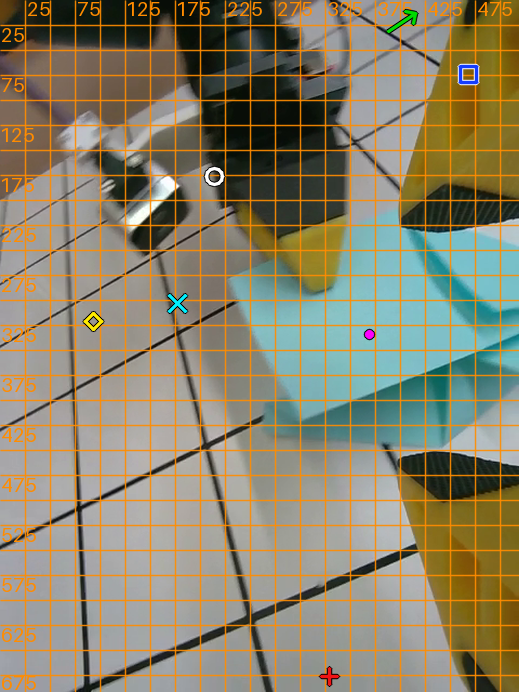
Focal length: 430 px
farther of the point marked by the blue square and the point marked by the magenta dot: The point marked by the magenta dot.
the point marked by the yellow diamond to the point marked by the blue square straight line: 36.7 centimetres.
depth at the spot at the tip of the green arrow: 43.3 centimetres.
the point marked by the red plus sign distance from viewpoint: 19.1 centimetres.
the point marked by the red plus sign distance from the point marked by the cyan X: 26.4 centimetres.
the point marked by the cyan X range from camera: 35.1 centimetres.
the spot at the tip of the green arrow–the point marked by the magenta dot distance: 41.6 centimetres.
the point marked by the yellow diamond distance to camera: 38.2 centimetres.
